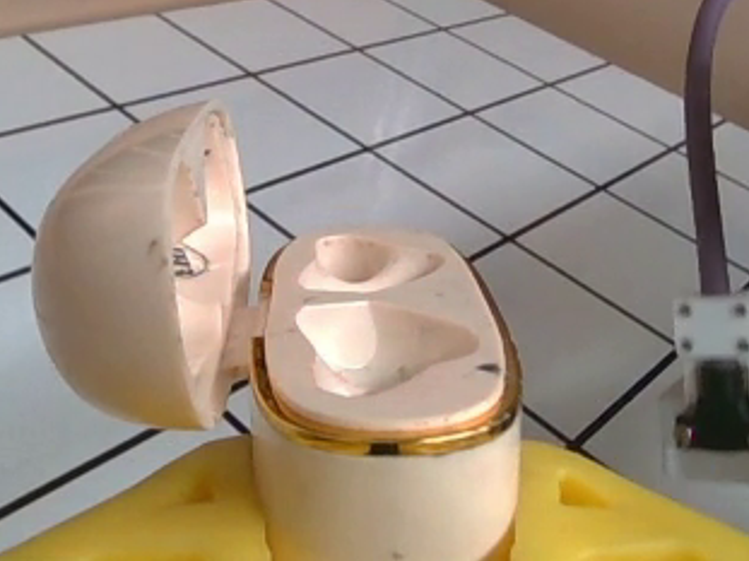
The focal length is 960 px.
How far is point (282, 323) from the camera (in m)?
0.083
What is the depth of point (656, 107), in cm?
69.3
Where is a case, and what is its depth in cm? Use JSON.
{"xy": [372, 345], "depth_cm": 8.5}
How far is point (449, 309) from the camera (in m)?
0.086
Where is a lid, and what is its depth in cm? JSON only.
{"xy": [140, 261], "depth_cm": 7.3}
